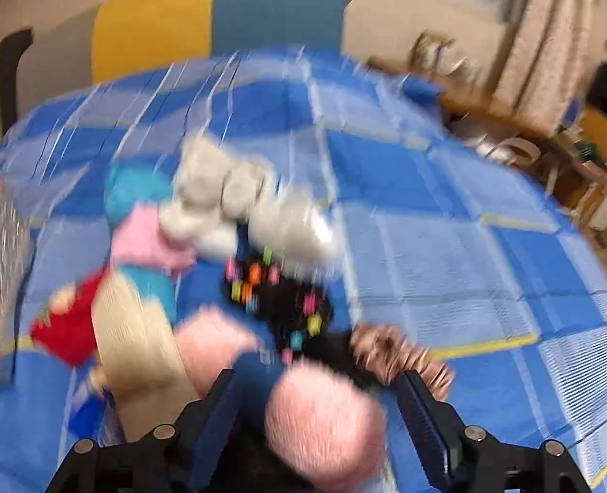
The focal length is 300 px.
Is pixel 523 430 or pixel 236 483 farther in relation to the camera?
pixel 523 430

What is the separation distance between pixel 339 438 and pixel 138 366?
3.77 inches

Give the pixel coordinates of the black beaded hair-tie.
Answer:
(287,300)

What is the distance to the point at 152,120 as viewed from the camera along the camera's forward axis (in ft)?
1.63

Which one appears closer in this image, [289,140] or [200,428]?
[200,428]

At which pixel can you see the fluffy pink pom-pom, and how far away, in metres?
[325, 432], 0.101 metres

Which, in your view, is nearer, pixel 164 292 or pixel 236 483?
pixel 236 483

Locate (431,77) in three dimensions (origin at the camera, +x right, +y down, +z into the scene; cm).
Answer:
(43.6, -62.5, 86.2)

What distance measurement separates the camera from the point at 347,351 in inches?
6.36

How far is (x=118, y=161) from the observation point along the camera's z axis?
0.34 metres

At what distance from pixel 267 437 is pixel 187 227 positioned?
0.470 feet

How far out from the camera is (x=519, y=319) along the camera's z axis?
20.7 centimetres

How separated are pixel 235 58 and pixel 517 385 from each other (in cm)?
81.9

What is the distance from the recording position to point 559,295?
232 mm

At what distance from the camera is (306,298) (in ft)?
0.56

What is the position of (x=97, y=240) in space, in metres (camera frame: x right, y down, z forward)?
(-0.202, -0.014, 0.238)

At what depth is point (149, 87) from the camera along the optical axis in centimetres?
57.4

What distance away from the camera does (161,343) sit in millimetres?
122

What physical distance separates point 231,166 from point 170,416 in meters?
0.17
